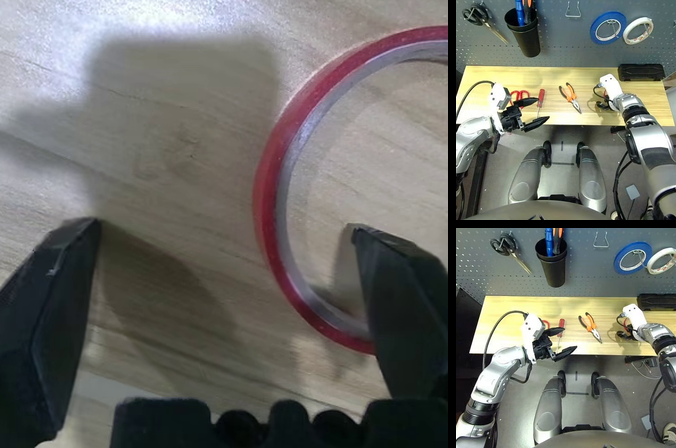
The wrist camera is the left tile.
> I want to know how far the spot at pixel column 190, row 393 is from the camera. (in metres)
0.137
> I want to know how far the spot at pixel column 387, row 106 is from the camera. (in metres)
0.128
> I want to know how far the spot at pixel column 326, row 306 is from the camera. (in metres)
0.136
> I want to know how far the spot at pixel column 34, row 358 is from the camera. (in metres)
0.073
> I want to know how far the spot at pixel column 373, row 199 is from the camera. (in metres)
0.135
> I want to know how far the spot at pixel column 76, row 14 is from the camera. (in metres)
0.108
